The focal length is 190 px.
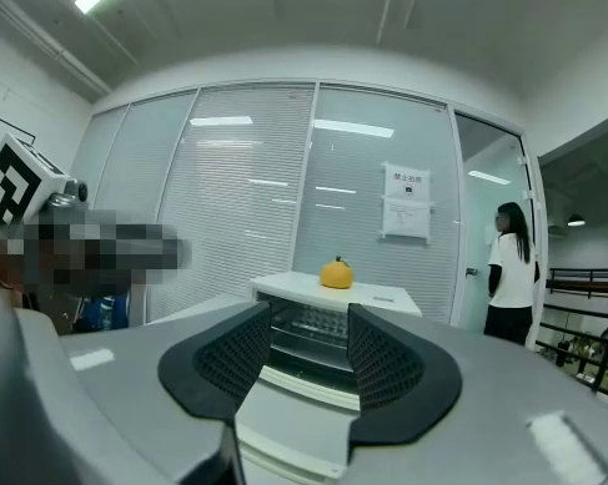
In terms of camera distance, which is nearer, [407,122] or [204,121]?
[407,122]

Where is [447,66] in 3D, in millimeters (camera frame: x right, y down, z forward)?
(1359, -1584, 1009)

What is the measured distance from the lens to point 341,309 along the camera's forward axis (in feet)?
1.309

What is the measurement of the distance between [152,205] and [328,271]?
1.502 metres

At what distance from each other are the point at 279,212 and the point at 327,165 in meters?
0.436

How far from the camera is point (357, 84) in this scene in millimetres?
1079

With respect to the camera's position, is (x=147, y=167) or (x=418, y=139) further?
(x=147, y=167)

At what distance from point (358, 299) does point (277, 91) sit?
1.538 metres

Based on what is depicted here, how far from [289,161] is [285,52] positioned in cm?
113.8

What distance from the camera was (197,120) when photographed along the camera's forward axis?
1.227 m

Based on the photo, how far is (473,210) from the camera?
3.417 feet

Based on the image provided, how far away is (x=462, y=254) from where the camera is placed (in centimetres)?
100.1

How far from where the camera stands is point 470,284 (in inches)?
41.31

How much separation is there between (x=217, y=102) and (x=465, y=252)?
2167 mm

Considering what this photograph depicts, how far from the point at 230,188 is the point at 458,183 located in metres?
1.563

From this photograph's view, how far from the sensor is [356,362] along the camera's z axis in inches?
4.05

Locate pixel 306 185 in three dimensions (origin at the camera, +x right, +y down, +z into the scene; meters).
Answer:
(0.015, -0.359, 1.135)

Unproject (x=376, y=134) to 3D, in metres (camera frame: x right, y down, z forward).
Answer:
(0.498, -0.729, 1.092)

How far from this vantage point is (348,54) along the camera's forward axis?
1106 millimetres

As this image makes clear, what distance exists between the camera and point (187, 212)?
1.204m

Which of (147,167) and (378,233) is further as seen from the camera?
(147,167)
